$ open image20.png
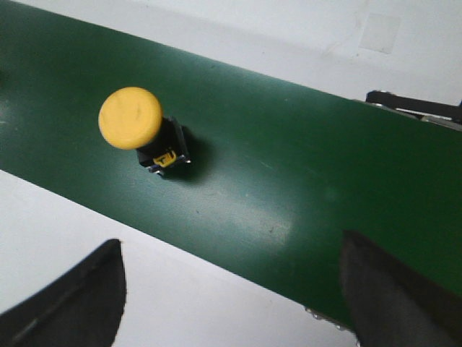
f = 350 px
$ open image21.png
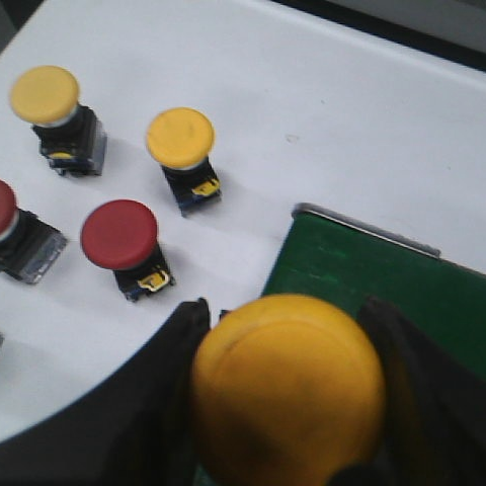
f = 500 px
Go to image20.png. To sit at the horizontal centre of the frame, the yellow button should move right.
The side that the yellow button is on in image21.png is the left.
